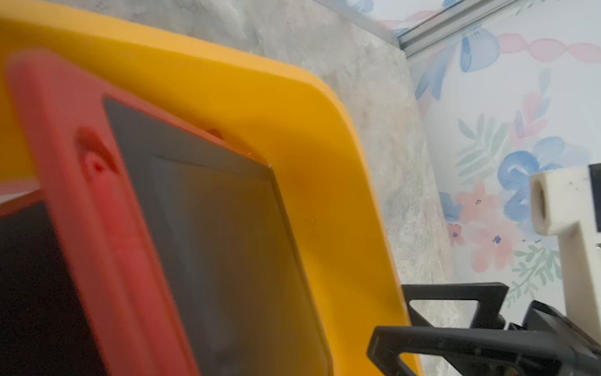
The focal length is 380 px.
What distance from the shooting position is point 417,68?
2.205 ft

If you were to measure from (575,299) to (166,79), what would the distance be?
0.214m

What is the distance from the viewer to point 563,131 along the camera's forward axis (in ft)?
1.795

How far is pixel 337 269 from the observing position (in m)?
0.262

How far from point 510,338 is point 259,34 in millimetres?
274

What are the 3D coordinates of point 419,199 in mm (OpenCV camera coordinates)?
(167, 17, 517)

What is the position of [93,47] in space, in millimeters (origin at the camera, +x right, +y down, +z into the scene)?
(-64, -40, 134)

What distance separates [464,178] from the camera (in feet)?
2.081

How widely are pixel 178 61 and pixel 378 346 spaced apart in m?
0.137

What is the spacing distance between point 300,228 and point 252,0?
179mm

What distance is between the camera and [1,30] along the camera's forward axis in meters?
0.117

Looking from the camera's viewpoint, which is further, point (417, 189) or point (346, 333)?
point (417, 189)

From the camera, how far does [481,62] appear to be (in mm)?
613

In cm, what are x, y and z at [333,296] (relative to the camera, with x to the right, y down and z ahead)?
(2.4, 7.4, 26.5)

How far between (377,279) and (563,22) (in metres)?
0.526

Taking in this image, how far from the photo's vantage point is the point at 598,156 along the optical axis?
521mm

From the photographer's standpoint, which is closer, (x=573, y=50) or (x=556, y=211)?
(x=556, y=211)

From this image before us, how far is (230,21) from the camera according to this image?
0.299 meters

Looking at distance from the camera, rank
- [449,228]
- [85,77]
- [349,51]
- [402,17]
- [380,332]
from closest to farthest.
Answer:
[85,77] → [380,332] → [349,51] → [402,17] → [449,228]

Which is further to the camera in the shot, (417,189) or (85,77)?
(417,189)

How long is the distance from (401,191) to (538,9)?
349 mm

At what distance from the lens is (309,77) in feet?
0.706

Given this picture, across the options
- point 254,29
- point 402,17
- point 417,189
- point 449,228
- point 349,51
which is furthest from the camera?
point 449,228
